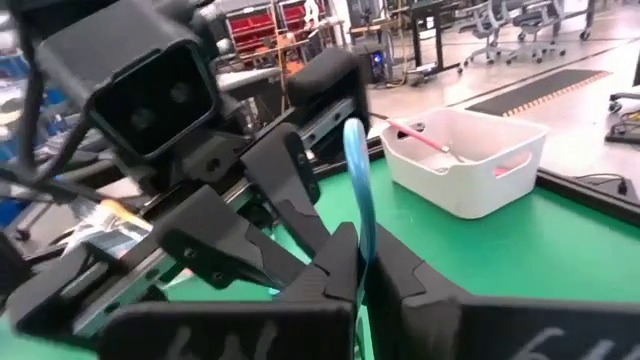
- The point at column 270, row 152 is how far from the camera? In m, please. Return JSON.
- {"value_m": 0.15}
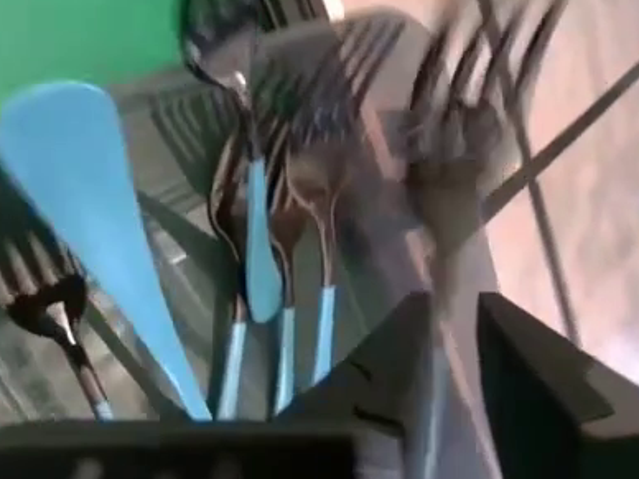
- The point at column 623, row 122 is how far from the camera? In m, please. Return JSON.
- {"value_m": 2.25}
